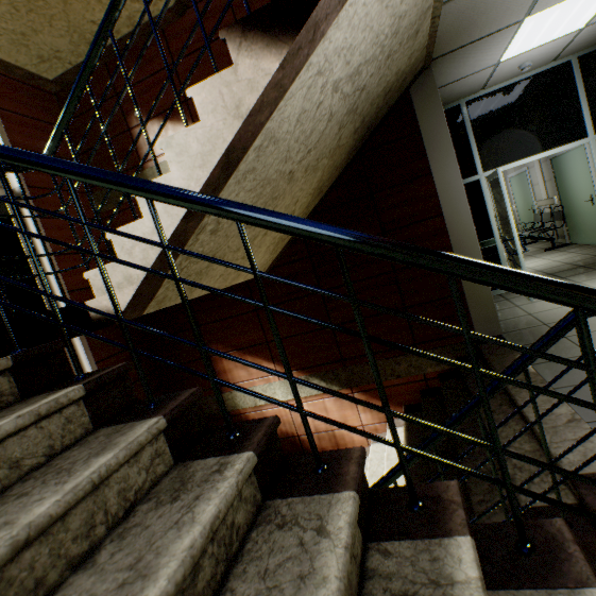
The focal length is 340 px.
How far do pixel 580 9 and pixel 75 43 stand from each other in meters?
5.98

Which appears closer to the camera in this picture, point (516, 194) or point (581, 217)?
point (581, 217)

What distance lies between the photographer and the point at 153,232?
203 cm

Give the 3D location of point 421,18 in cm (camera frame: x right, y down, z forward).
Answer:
(99, -223, 261)

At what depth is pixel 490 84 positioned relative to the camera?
16.5 ft

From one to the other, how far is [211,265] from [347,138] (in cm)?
184

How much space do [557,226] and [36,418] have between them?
10735 millimetres

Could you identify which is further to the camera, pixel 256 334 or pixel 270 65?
pixel 256 334

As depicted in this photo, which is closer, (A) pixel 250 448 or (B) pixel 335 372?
(A) pixel 250 448

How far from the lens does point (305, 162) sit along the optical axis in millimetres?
2855

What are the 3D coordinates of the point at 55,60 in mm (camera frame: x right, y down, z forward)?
(-3177, -3140, 4557)

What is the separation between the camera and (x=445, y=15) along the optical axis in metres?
2.94

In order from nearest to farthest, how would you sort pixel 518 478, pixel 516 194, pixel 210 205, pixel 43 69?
pixel 210 205, pixel 518 478, pixel 43 69, pixel 516 194

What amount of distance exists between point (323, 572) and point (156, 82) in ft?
18.6

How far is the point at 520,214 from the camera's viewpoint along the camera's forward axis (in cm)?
1065

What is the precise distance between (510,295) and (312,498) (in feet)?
18.4

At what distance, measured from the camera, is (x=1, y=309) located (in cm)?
149

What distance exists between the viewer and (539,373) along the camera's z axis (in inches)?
116

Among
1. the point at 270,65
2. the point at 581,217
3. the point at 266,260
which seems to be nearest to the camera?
the point at 270,65

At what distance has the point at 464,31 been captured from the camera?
10.8 ft

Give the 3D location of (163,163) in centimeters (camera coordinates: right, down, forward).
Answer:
(-190, -192, 487)

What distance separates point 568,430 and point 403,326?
2.31 metres

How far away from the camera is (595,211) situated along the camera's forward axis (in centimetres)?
658
